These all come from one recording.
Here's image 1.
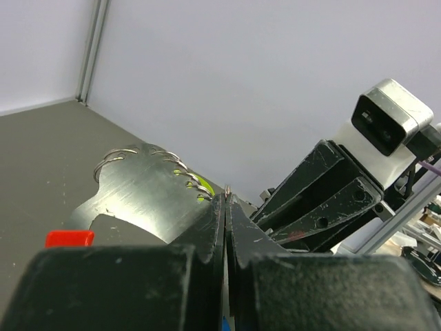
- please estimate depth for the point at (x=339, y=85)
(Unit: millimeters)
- 662 mm.
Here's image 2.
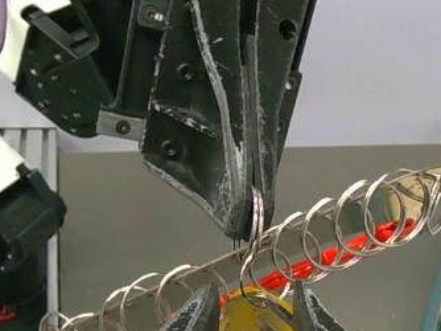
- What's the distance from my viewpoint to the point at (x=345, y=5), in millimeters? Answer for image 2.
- 781 mm.
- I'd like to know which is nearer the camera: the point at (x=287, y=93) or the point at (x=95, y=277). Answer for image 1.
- The point at (x=95, y=277).
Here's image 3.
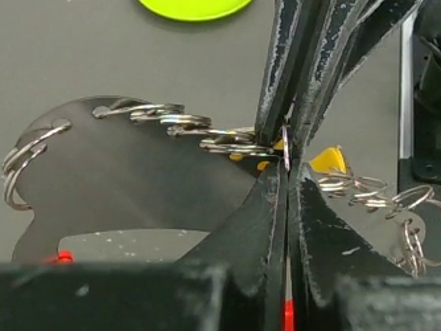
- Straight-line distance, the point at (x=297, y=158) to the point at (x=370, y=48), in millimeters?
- 49 mm.
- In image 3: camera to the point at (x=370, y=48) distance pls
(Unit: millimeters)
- 159 mm.
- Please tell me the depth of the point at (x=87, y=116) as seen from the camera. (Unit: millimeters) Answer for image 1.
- 787 mm.
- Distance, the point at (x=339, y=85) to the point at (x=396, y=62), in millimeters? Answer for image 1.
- 128 mm.
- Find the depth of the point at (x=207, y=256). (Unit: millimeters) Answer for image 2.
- 639 mm.
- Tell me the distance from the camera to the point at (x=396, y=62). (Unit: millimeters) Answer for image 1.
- 611 mm.
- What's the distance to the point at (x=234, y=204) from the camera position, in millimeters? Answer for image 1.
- 126 mm.
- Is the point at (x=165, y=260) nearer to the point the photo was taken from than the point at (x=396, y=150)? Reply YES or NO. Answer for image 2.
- YES.
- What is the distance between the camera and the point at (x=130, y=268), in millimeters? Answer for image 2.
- 610 mm.
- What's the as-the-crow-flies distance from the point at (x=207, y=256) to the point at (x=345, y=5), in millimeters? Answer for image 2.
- 425 mm.
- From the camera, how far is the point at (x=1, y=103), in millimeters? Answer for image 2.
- 783 mm.
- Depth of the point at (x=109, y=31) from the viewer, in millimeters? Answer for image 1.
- 782 mm.
